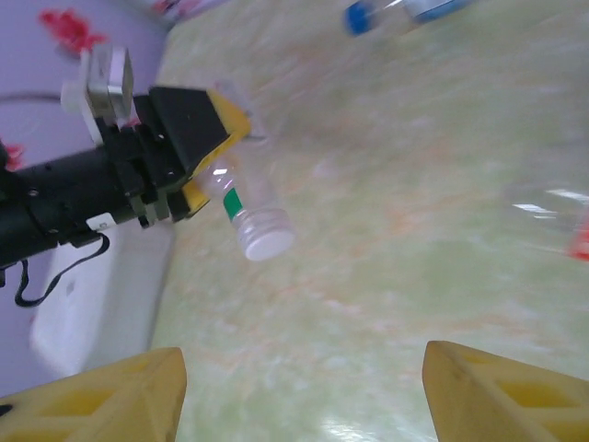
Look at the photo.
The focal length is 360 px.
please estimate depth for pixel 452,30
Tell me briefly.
I'd estimate 33.7 cm.
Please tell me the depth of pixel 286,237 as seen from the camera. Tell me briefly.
It's roughly 25.7 cm from the lens.
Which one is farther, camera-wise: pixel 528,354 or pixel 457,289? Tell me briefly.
I'd go with pixel 457,289.
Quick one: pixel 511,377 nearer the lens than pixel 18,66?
Yes
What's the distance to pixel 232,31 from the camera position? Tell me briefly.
Pixel 232,31 sits about 58.6 cm away.
